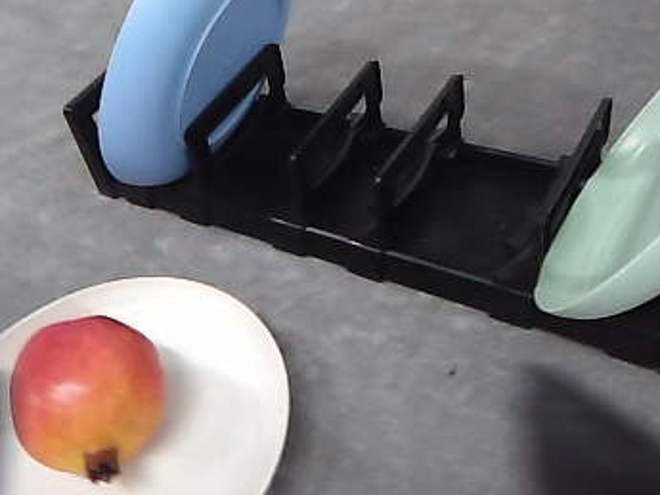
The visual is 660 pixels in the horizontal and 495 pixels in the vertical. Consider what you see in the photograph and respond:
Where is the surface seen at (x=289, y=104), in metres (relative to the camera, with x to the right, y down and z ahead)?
(-0.029, -0.104, 0.619)

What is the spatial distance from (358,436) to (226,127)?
0.23 m

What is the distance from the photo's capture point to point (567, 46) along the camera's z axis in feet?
2.12

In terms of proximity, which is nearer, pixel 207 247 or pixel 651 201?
pixel 651 201

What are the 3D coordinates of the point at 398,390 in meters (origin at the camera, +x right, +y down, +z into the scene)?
(0.036, 0.075, 0.464)

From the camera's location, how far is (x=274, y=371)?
46.1cm

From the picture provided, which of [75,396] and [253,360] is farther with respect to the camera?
[253,360]

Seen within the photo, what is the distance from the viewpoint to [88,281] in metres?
0.56

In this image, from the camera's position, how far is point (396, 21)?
710mm

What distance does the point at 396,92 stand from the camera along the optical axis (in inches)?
25.40

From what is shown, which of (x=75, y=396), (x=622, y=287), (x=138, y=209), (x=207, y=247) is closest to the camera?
(x=622, y=287)

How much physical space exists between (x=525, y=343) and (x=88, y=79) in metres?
0.45

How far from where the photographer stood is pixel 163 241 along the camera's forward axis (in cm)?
57.3

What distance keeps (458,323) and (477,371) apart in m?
0.03

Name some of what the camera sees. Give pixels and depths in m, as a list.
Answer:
- pomegranate [87, 394]: 0.409 m

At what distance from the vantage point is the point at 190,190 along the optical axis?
22.18 inches

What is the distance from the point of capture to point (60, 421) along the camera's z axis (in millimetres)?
405

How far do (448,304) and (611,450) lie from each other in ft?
1.30
